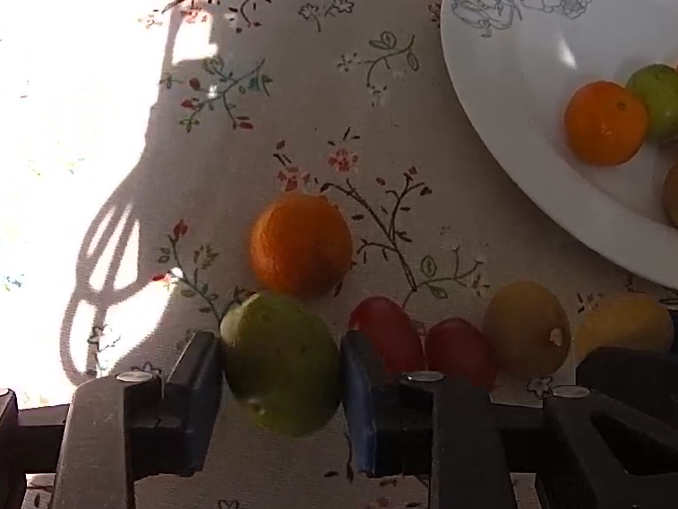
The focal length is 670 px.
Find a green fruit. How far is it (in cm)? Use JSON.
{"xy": [282, 358], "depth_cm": 13.9}
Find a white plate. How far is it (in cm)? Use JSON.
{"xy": [545, 6], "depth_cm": 28.5}
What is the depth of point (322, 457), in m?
0.183
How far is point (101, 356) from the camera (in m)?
0.194
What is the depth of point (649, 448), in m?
0.073
